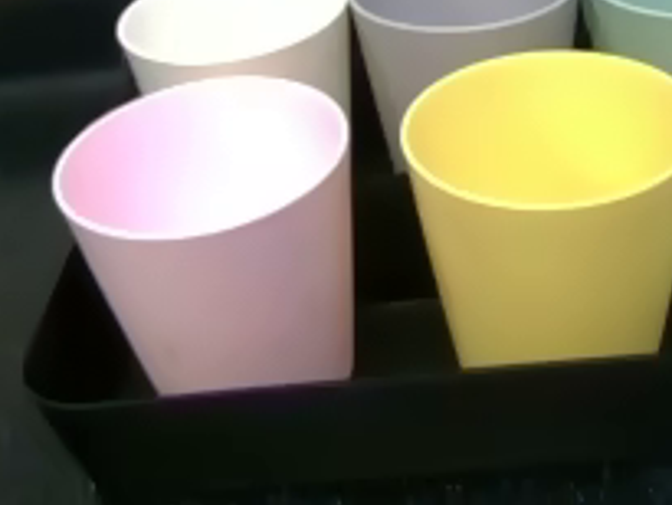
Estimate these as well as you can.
Point to the black tray.
(542, 424)
Less than 10 centimeters from the camera: is that where the point at (414, 490) is?
No.
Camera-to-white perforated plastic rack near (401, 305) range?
Not in view.
In this photo, does the point at (31, 27) lie less than 30 centimeters from the point the shot was taken from?
No.
